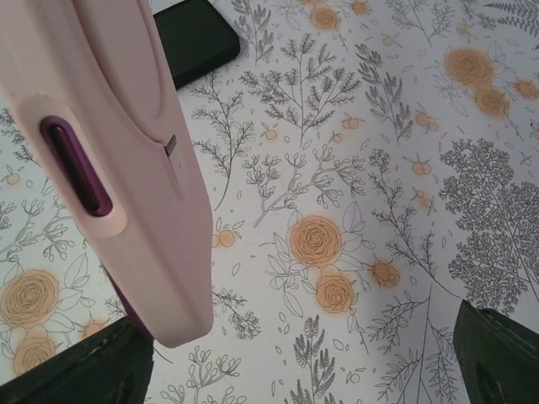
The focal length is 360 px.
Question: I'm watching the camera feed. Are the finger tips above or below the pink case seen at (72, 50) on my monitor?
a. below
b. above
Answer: a. below

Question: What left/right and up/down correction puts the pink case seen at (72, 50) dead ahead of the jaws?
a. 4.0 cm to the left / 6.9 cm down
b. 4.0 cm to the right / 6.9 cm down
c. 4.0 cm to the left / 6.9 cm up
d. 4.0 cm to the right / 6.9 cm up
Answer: c. 4.0 cm to the left / 6.9 cm up

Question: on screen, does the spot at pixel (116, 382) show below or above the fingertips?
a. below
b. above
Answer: a. below

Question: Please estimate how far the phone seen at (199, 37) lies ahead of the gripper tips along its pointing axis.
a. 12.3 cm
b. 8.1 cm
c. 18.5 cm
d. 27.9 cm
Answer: d. 27.9 cm

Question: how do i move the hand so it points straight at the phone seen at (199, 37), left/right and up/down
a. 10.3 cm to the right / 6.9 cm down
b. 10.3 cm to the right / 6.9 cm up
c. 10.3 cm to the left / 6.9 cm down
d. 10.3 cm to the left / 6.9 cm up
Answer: d. 10.3 cm to the left / 6.9 cm up

